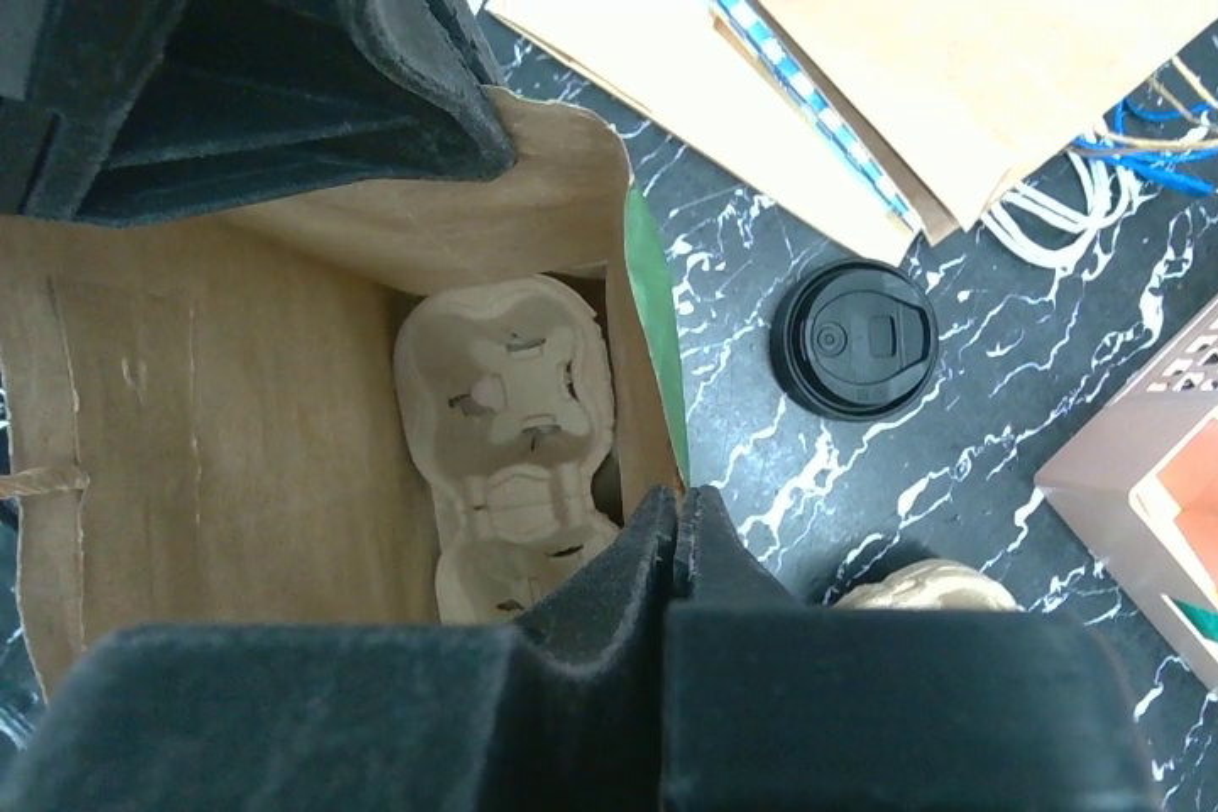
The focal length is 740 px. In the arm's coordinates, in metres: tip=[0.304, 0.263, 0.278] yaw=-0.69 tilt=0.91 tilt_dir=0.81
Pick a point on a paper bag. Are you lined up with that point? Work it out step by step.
Paper bag: pixel (197, 330)
Where the gripper would land if lowered straight down: (655, 459)
Error right in the image ≈ -0.116 m
Error up in the image ≈ 0.039 m
Image right, in the arm's axes = (cos(yaw), sin(yaw)) = (cos(-0.69), sin(-0.69)) = (0.771, -0.637)
Image up, in the arm's axes = (-sin(yaw), cos(yaw)) = (0.637, 0.771)
Move = error right × image right + error up × image up = -0.116 × (0.771, -0.637) + 0.039 × (0.637, 0.771) = (-0.065, 0.104) m
Target = tip + move = (0.304, 0.263) + (-0.065, 0.104) = (0.239, 0.367) m
Distance to move = √((-0.065)² + 0.104²) = 0.123 m
Lined up (within 0.02 m)? 0.123 ≥ 0.02, so no
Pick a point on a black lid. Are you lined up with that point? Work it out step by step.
Black lid: pixel (853, 322)
Where the gripper would land if lowered straight down: (655, 459)
Error right in the image ≈ 0.102 m
Error up in the image ≈ 0.071 m
Image right, in the arm's axes = (cos(yaw), sin(yaw)) = (cos(-0.69), sin(-0.69)) = (0.771, -0.637)
Image up, in the arm's axes = (-sin(yaw), cos(yaw)) = (0.637, 0.771)
Move = error right × image right + error up × image up = 0.102 × (0.771, -0.637) + 0.071 × (0.637, 0.771) = (0.124, -0.010) m
Target = tip + move = (0.304, 0.263) + (0.124, -0.010) = (0.428, 0.253) m
Distance to move = √(0.124² + (-0.010)²) = 0.124 m
Lined up (within 0.02 m)? 0.124 ≥ 0.02, so no
